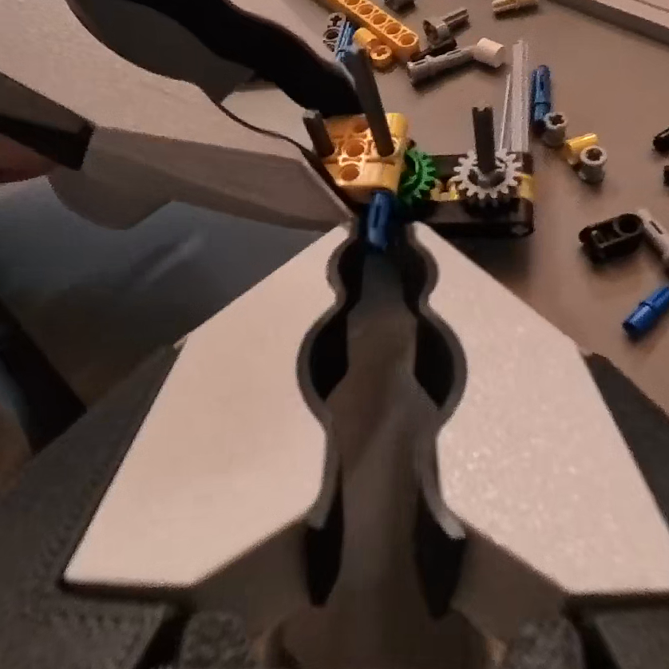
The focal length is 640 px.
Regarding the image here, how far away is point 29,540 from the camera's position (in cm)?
7.3

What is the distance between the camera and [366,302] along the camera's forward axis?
0.583 ft

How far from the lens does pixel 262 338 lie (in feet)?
0.324

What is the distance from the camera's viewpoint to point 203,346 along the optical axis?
3.85 inches

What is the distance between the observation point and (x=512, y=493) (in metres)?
0.074

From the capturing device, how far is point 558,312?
0.529 ft

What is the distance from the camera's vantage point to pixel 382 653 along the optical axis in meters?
0.140

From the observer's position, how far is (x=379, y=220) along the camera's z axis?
15.3 centimetres

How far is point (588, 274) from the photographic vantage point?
163 mm
